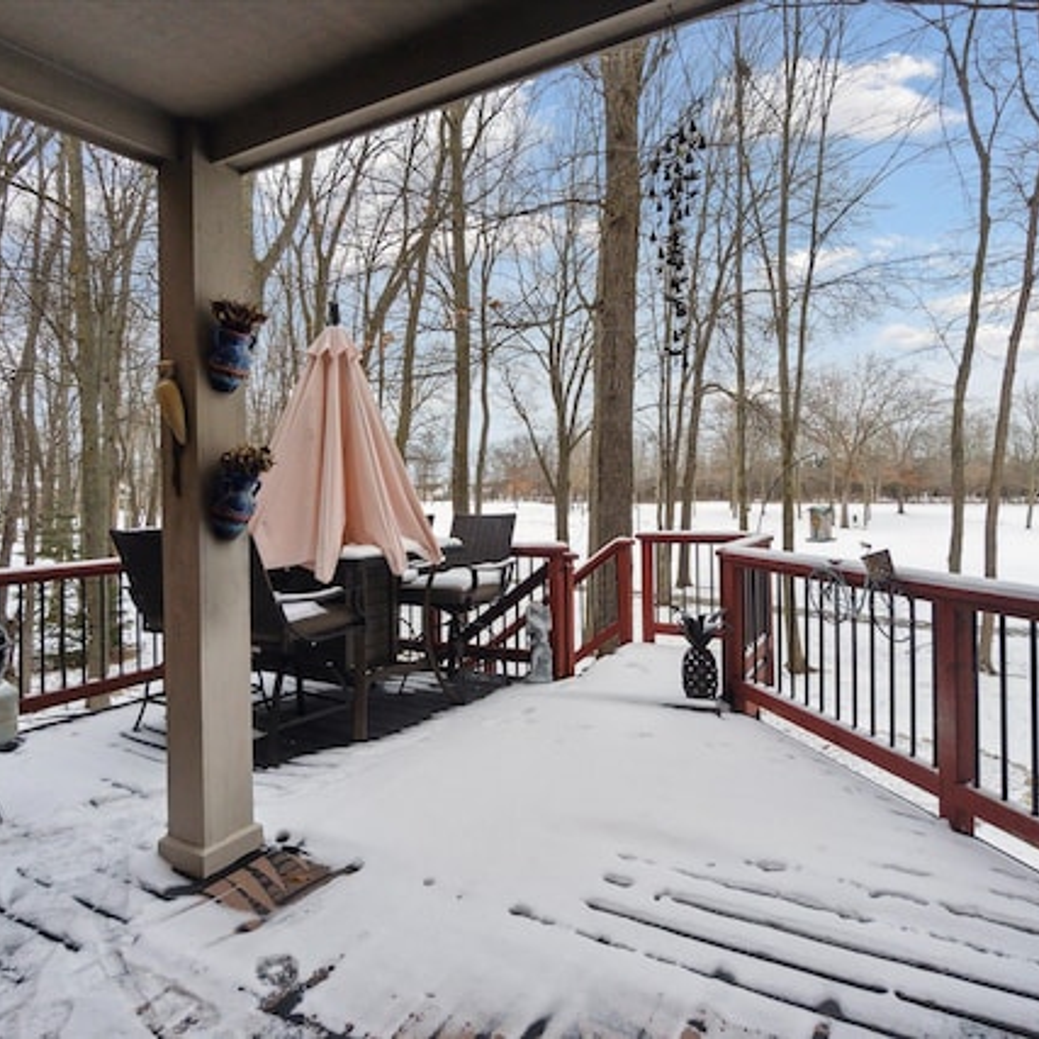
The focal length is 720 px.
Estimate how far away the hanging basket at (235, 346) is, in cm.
243.2
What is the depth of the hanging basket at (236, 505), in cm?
244.7
